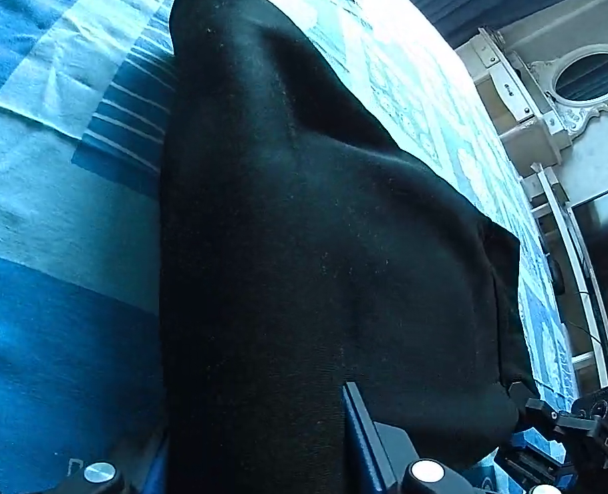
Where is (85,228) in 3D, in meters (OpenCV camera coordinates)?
(-0.075, -0.008, 0.129)

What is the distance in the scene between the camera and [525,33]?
2.822 meters

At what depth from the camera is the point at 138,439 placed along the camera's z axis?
0.087 meters

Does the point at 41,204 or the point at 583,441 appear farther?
the point at 583,441

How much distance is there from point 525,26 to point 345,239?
3746 mm

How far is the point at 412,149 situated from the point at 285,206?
362 mm

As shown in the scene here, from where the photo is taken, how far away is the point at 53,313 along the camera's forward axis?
108mm

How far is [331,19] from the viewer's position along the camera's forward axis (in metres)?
0.450

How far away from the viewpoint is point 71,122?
0.141m

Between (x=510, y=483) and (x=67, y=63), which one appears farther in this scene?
(x=510, y=483)

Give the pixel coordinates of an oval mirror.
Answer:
(590, 75)

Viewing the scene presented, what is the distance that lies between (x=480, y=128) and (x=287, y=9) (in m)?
0.810

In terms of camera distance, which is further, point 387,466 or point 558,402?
point 558,402

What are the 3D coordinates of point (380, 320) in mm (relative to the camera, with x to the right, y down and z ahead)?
(34, 32, 178)

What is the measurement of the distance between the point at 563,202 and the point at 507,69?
0.997 metres

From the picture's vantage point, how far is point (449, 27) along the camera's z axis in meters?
2.805

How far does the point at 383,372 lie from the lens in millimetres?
166

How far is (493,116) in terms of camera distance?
8.046ft
